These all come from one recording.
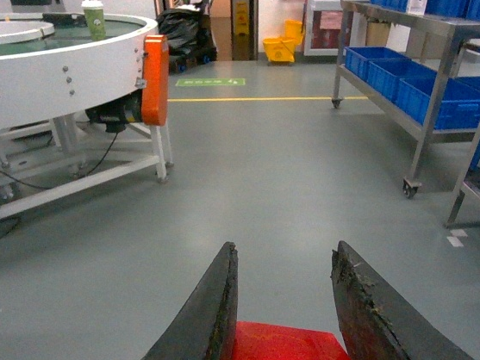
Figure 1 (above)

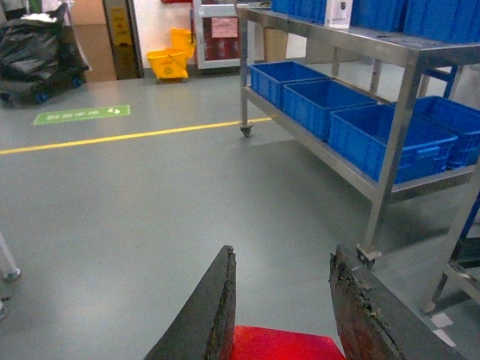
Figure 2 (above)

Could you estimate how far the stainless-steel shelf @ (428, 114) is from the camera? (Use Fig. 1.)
1.67 meters.
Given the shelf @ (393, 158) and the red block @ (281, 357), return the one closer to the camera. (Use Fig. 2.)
The red block.
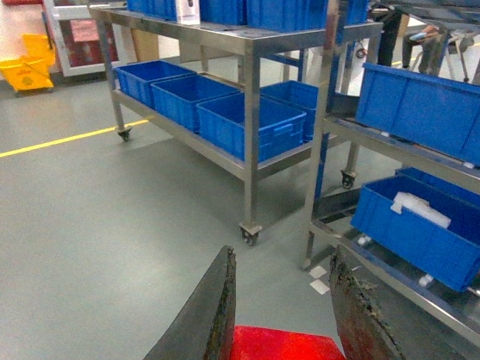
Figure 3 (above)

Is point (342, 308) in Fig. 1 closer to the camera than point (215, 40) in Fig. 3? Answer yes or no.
Yes.
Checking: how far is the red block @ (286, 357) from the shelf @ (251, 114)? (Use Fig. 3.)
1.21 meters.
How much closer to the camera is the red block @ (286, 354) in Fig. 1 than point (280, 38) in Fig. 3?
1.11 meters.
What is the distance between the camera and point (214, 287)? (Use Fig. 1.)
0.08 meters.
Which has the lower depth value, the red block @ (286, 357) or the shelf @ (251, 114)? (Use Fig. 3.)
The red block.
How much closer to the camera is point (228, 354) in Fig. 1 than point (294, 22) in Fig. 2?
1.58 meters.
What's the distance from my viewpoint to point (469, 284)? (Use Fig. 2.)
1.03 meters.
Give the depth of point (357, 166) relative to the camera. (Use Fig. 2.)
1.41 meters.
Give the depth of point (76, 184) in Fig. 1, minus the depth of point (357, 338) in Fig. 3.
1.69 meters.
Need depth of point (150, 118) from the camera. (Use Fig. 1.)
1.70 meters.
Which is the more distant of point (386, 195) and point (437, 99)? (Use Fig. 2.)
Point (437, 99).
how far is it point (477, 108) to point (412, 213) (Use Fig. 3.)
0.40 meters.
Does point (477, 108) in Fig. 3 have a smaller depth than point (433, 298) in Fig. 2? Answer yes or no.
Yes.
